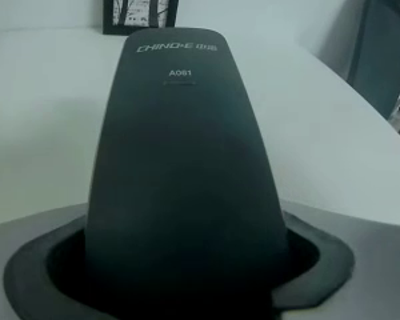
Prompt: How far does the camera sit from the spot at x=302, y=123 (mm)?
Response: ~242 mm

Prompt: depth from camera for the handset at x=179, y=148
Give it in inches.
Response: ~3.0 in

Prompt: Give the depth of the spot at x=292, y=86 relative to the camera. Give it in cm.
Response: ~29.0 cm

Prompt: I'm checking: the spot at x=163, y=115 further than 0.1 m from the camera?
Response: No

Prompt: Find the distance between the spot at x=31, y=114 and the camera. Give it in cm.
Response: ~14.3 cm

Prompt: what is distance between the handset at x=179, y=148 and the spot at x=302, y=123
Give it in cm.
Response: ~21.9 cm

